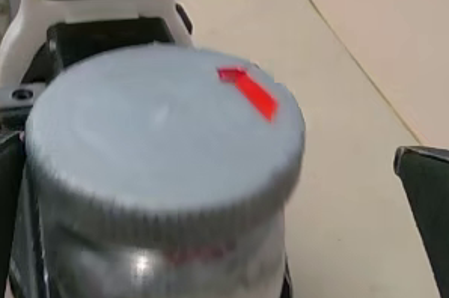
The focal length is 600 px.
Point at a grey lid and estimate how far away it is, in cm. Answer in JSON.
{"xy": [152, 152], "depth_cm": 8.9}
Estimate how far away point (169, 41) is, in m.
0.163
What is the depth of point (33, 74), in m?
0.172
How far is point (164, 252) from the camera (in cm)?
8.4
